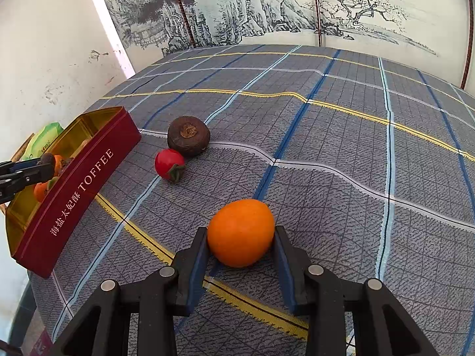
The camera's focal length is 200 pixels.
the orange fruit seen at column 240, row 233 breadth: 4 centimeters.
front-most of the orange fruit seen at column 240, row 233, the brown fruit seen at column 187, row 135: The orange fruit.
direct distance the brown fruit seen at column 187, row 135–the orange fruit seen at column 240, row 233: 12 centimeters.
